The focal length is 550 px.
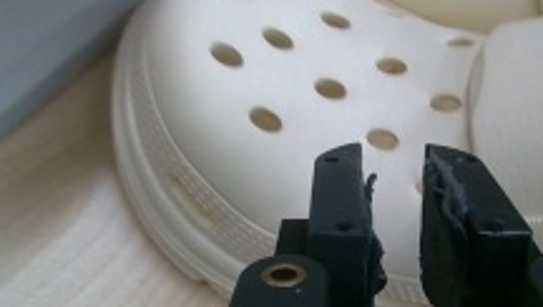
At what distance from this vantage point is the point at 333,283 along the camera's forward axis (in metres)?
0.078

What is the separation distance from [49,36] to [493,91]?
159 mm

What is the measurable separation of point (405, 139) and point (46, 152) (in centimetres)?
12.7

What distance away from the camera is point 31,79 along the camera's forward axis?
7.99 inches

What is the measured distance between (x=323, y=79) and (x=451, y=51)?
4.8 cm

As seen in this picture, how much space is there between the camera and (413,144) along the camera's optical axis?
16.4 cm

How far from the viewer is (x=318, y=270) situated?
0.072 metres

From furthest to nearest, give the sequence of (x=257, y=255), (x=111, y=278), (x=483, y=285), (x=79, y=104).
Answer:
1. (x=79, y=104)
2. (x=111, y=278)
3. (x=257, y=255)
4. (x=483, y=285)

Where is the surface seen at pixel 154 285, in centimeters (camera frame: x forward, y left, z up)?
(19.3, 4.0, -4.6)

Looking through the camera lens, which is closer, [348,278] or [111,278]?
[348,278]

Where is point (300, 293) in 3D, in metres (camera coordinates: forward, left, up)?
(0.069, -0.004, -0.018)

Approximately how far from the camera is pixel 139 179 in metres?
0.183

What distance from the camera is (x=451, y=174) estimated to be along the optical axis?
89 mm

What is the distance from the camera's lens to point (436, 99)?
0.571 ft

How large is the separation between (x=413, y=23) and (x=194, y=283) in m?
0.121

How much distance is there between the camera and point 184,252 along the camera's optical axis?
0.611ft

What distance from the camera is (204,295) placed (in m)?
0.195

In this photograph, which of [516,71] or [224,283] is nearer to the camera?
[516,71]

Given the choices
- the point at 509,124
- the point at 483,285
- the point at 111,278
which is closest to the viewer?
the point at 483,285

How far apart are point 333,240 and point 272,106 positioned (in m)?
0.095

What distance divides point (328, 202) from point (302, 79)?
9.4 cm

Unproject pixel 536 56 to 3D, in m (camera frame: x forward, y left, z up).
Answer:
(0.151, -0.077, 0.028)

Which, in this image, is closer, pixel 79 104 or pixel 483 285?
pixel 483 285
